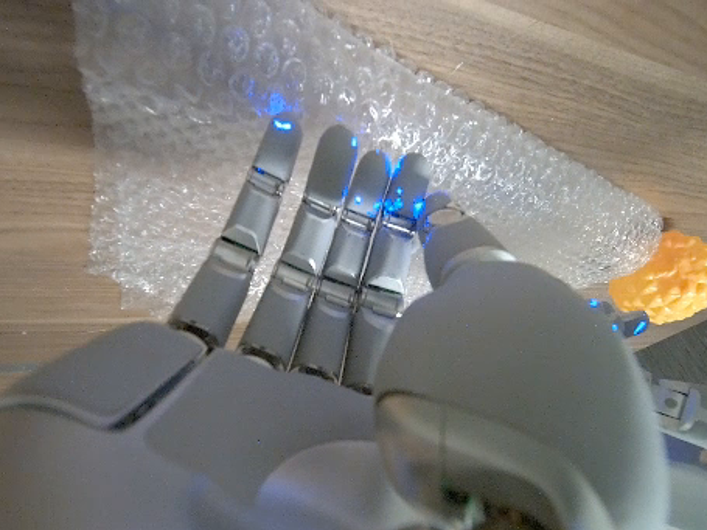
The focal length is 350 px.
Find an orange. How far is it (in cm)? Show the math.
Position in the image: (668, 278)
Opposite edges: (649, 260), (697, 311)
Span in the image = sqrt((697 - 649)^2 + (311 - 260)^2) = 70 px
True span: about 6.7 cm
Distance = focal length * true span / span in the image = 350 * 6.7 / 70 = 33.5 cm
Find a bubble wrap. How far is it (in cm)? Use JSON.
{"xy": [174, 171], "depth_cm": 20.0}
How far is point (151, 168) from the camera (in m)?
0.195
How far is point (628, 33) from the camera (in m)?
0.188
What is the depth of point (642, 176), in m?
0.291
